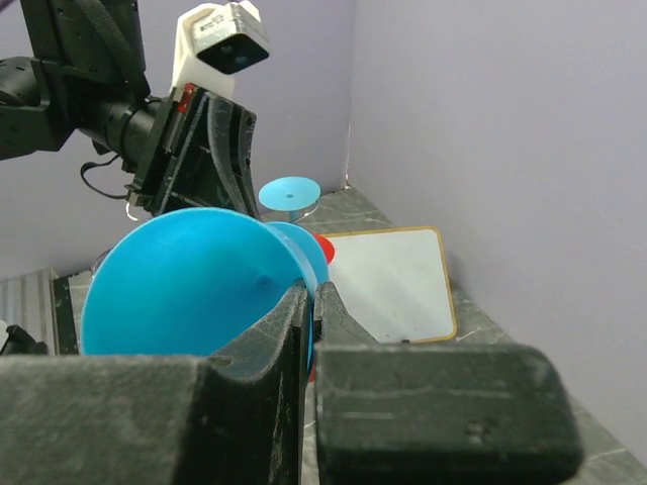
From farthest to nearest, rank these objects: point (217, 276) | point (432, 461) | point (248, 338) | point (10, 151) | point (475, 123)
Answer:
point (475, 123) > point (10, 151) > point (217, 276) > point (248, 338) > point (432, 461)

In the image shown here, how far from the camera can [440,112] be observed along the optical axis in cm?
72.3

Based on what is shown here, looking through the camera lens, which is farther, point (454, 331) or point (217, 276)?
point (454, 331)

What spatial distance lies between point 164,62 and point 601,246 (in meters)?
0.755

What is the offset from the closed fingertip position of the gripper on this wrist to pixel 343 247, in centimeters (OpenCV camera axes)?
(2.5, -0.3, 57.6)

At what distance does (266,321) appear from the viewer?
3.93 inches

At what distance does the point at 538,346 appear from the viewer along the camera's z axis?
700 mm

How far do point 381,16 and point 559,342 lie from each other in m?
0.678

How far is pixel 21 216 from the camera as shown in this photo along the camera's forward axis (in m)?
0.731

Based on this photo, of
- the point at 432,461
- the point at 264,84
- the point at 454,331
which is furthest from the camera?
the point at 264,84

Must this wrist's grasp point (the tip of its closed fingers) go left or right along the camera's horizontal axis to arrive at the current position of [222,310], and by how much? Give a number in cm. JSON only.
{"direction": "left", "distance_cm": 4.8}

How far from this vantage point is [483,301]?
786 millimetres

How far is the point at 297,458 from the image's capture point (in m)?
0.074

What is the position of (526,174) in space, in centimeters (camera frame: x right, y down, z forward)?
(30.0, -10.1, 60.8)

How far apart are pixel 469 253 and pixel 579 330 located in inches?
9.15

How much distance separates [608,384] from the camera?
1.974 ft

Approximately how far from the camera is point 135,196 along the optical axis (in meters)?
0.279

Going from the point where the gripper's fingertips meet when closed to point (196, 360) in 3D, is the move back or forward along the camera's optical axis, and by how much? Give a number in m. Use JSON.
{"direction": "back", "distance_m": 0.115}

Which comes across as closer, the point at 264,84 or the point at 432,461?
the point at 432,461

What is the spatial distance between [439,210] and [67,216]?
0.742m

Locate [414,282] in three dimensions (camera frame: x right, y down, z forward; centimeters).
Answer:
(15.4, 7.8, 73.0)

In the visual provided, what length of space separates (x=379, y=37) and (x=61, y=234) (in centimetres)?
75.4

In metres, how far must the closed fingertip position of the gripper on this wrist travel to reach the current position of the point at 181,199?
0.179

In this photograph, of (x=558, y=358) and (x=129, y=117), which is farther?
(x=558, y=358)

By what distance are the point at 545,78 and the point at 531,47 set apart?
0.046 metres

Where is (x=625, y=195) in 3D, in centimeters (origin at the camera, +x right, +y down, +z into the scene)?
(36.9, -5.5, 49.3)

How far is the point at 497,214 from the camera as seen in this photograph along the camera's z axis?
686mm
